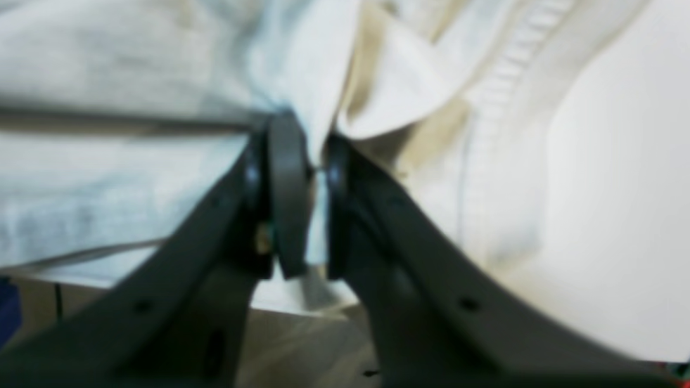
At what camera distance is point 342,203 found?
0.299 feet

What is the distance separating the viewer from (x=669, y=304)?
17.6 cm

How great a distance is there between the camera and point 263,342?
115.5 centimetres

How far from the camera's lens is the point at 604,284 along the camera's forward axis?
16.0 centimetres

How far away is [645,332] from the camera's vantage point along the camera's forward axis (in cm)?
17.9

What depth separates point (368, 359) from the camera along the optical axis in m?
1.24

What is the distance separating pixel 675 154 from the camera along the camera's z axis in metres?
0.14

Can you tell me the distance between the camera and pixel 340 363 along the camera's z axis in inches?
48.55

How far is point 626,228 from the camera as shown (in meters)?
0.16

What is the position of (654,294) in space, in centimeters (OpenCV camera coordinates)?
(12.7, 4.1, 17.3)
